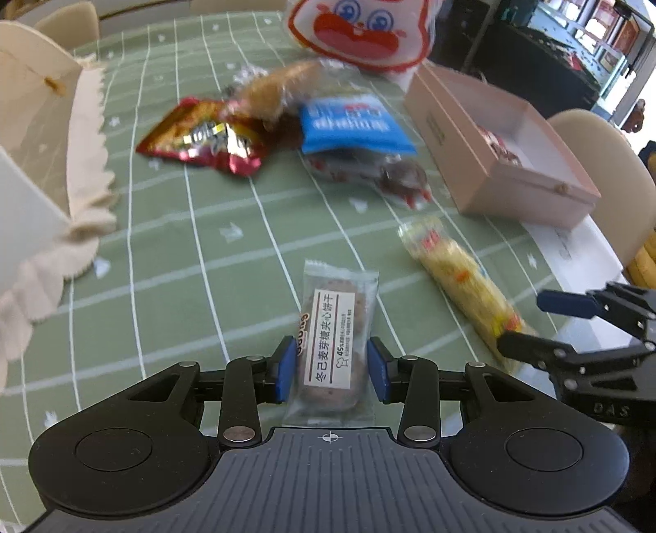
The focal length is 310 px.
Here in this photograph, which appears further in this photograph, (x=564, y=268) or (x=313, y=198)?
(x=564, y=268)

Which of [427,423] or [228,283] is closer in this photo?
[427,423]

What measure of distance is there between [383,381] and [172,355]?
0.390 ft

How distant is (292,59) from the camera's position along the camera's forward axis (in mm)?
377

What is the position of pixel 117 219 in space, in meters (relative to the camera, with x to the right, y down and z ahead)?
(-0.161, -0.038, 0.189)

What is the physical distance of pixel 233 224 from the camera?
20.7cm

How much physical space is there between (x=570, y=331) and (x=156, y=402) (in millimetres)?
317

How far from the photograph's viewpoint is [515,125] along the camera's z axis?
37.6 cm

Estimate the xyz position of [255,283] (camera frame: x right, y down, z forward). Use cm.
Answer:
(-4.6, 0.8, 18.7)

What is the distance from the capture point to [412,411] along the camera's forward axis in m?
0.070

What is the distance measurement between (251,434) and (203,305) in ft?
0.418

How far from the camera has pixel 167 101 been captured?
0.907 ft

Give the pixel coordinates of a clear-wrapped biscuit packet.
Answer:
[333,336]

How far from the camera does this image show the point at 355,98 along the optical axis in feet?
0.894

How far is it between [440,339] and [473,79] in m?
0.349

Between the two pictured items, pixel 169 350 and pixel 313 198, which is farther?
pixel 313 198

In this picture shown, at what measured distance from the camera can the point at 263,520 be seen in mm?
38

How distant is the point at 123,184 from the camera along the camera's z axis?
20.7 cm
